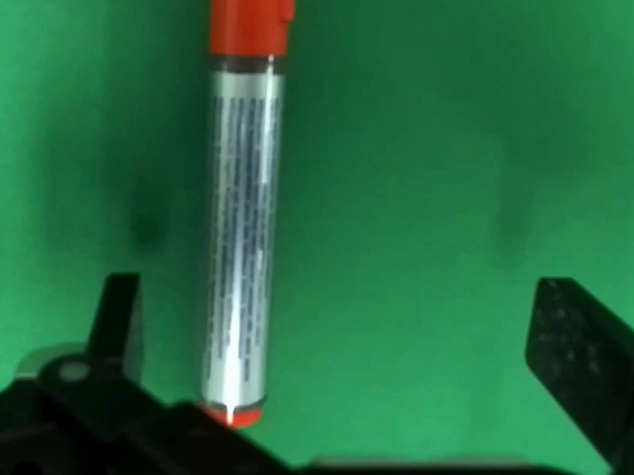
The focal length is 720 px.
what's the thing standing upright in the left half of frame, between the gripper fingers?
It's a marker with a red cap and a silver-white printed barrel.
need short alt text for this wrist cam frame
Red-capped marker on a green surface
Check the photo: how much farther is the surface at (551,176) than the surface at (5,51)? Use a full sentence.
The depth of the surface at (551,176) minus the depth of the surface at (5,51) comes out to 0.052 m.
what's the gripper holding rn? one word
Nothing
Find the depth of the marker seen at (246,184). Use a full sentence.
The scene depth at the marker seen at (246,184) is 0.172 m.
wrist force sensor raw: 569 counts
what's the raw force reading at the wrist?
The wrist force sensor reads 569 counts.
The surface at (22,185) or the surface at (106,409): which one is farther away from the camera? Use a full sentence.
Between the surface at (22,185) and the surface at (106,409), the one lying at greater depth is the surface at (22,185).
